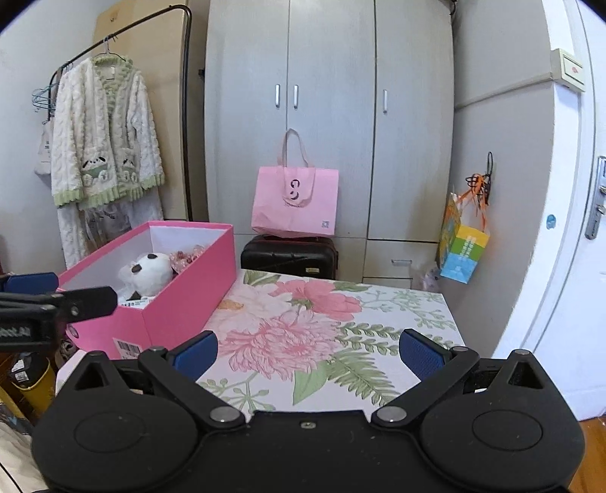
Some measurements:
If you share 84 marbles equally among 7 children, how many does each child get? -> Each child gets 12 marbles.
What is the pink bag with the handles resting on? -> The black case
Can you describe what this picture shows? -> A black gripper faces a flower-patterned table in a room with a tall wardrobe, clothes on a rack and some bags.
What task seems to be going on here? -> Unclear; the gripper isn't holding anything
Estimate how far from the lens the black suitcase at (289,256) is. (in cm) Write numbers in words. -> One hundred two centimetres.
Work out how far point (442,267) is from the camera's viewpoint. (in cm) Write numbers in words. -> Eighty-four centimetres.
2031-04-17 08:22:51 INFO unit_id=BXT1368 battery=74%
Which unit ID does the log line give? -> BXT1368
